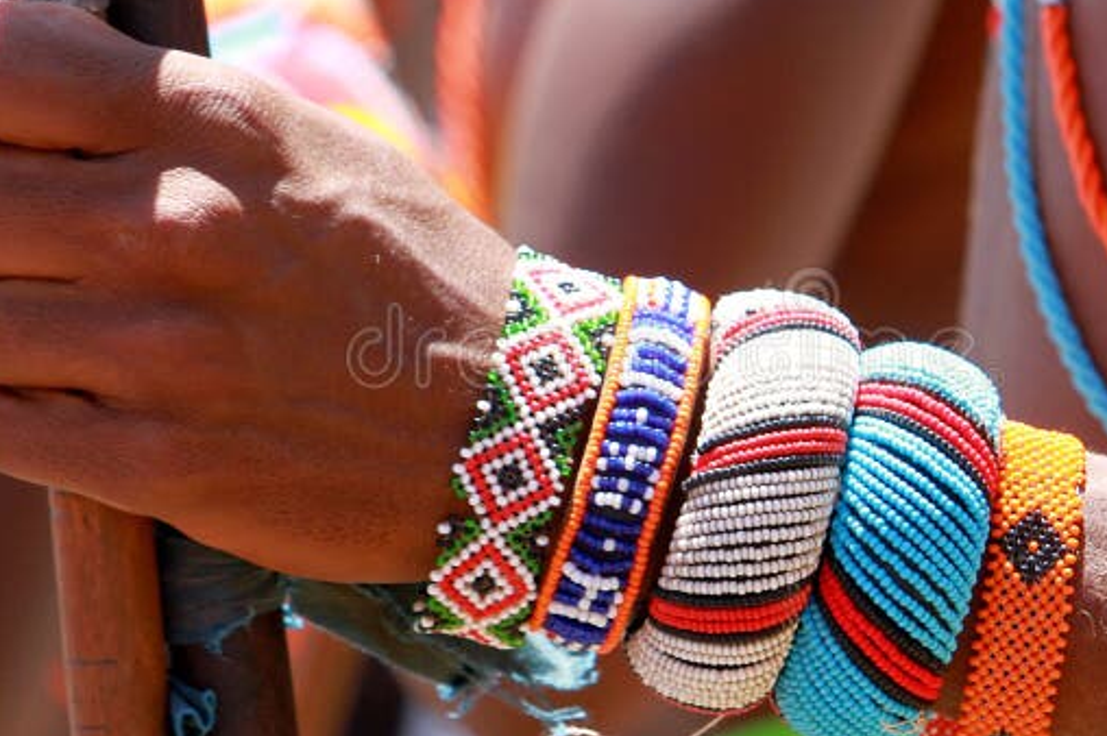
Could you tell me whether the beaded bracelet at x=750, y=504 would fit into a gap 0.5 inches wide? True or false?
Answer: false
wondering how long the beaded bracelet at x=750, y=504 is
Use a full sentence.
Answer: From one end to the other, the beaded bracelet at x=750, y=504 is roughly 3.0 inches.
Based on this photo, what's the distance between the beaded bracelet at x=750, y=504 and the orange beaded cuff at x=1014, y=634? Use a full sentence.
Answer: distance from the beaded bracelet at x=750, y=504 to the orange beaded cuff at x=1014, y=634 is roughly 2.1 inches
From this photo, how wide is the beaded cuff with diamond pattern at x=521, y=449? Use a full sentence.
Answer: Measured across, the beaded cuff with diamond pattern at x=521, y=449 comes to 0.7 inches.
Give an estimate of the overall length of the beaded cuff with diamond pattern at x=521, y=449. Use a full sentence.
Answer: End to end, the beaded cuff with diamond pattern at x=521, y=449 spans about 2.7 inches.
